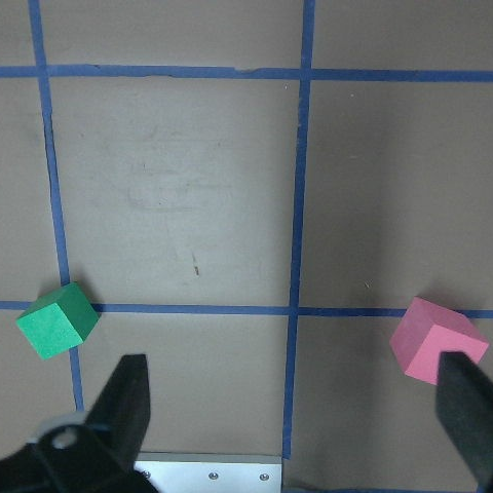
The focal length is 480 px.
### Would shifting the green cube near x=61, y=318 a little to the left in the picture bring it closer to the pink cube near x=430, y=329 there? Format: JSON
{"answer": "no"}

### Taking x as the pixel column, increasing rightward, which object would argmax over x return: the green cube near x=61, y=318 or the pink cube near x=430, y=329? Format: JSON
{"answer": "the pink cube"}

